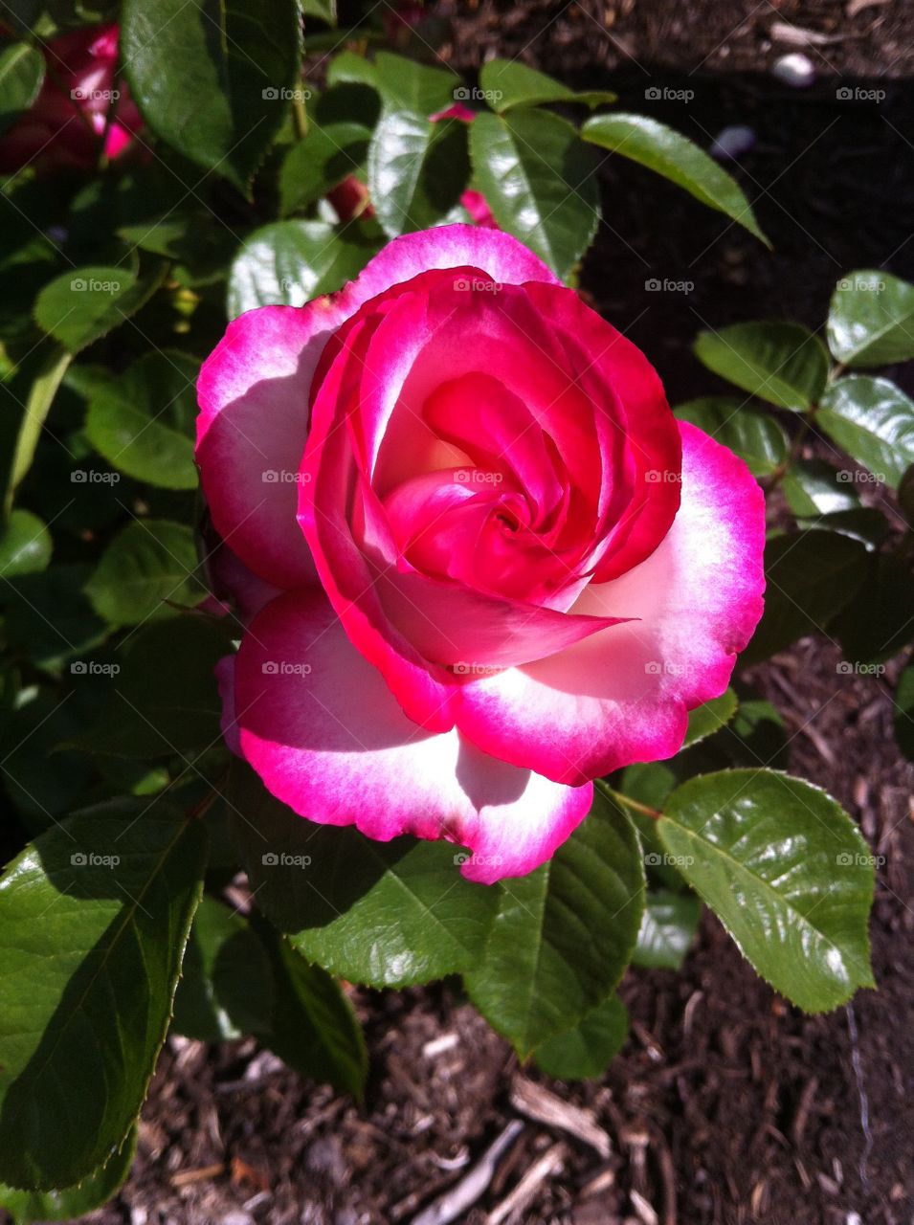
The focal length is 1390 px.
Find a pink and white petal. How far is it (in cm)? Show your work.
Pixel: (648, 650)
Edge pixels: (533, 765), (761, 493)
Apparent size = √((761 − 533)² + (765 − 493)²) = 355 px
Physical size ≈ 6.0 cm
Depth = focal length × physical size ÷ apparent size = 1390 × 6.0 ÷ 355 = 23.5 cm
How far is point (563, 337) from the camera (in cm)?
21.6
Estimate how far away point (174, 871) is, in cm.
27.7
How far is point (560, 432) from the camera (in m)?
0.223
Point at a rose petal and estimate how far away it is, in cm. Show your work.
Pixel: (379, 750)
Edge pixels: (239, 661), (547, 857)
Apparent size = √((547 − 239)² + (857 − 661)²) = 365 px
Physical size ≈ 6.0 cm
Depth = focal length × physical size ÷ apparent size = 1390 × 6.0 ÷ 365 = 22.8 cm
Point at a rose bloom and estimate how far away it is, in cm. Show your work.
Pixel: (467, 549)
Edge pixels: (389, 245), (541, 862)
Apparent size = √((541 − 389)² + (862 − 245)²) = 635 px
Physical size ≈ 10.4 cm
Depth = focal length × physical size ÷ apparent size = 1390 × 10.4 ÷ 635 = 22.8 cm
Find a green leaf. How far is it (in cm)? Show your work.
Pixel: (563, 932)
Edge pixels: (506, 1035), (626, 817)
Apparent size = √((626 − 506)² + (1035 − 817)²) = 249 px
Physical size ≈ 5.4 cm
Depth = focal length × physical size ÷ apparent size = 1390 × 5.4 ÷ 249 = 30.1 cm
